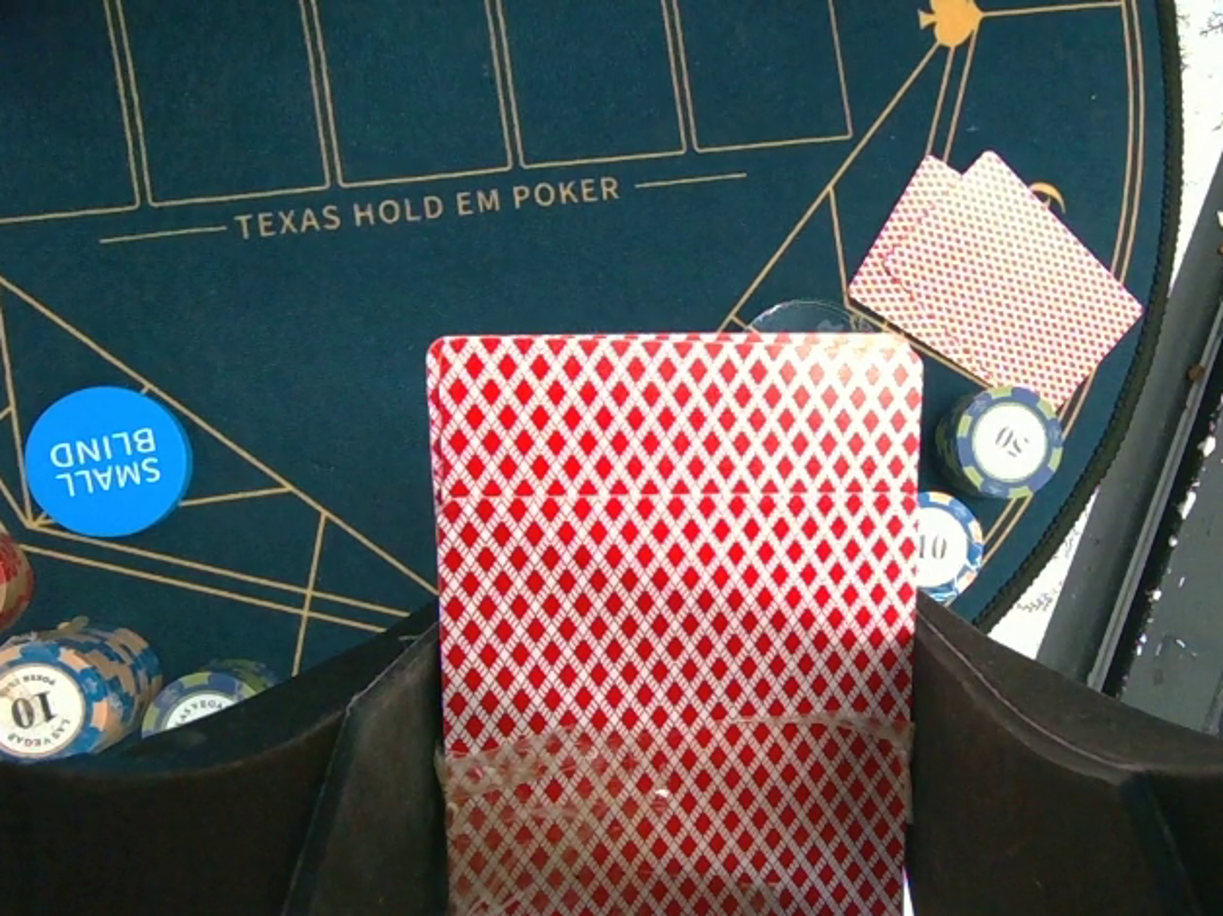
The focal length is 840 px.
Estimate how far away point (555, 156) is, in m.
0.30
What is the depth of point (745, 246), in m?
0.31
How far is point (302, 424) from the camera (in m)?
0.29
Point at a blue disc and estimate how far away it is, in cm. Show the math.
Location: (107, 448)
Edges: (36, 497), (179, 426)
Apparent size = sqrt((179 - 36)**2 + (497 - 426)**2) = 160 px
Physical size ~ 5.1 cm
Depth = focal length * physical size / apparent size = 840 * 5.1 / 160 = 26.8 cm
